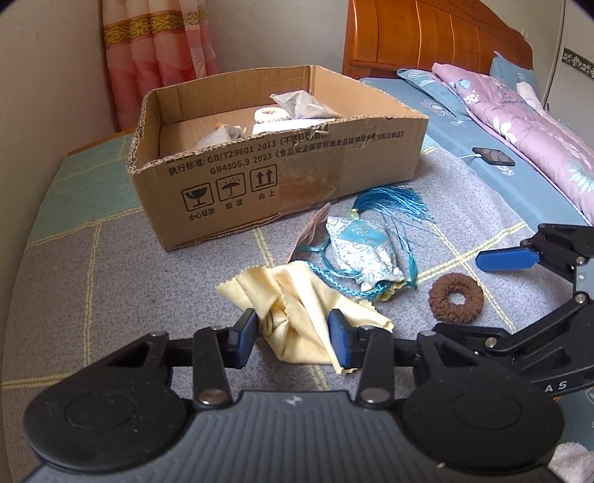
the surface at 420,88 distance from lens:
962 mm
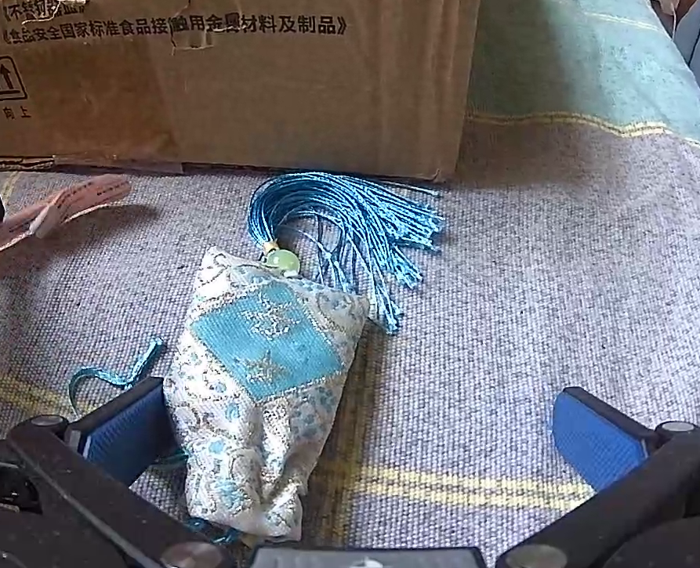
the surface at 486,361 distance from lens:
164 mm
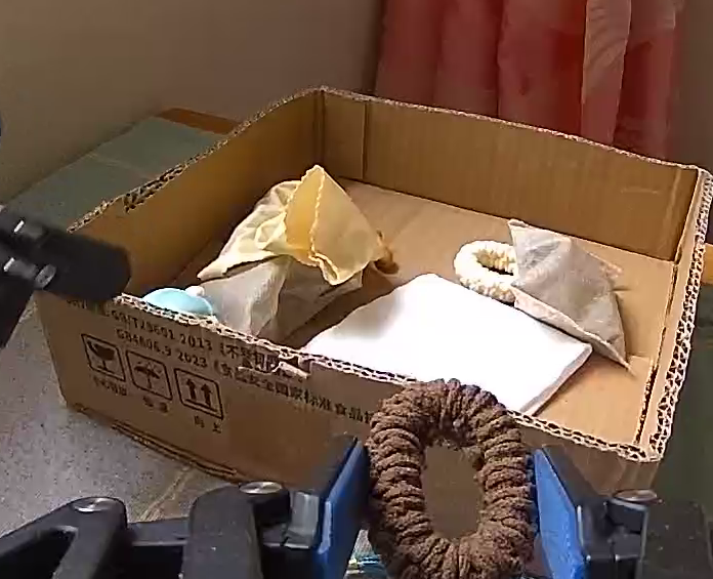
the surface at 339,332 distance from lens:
353 mm
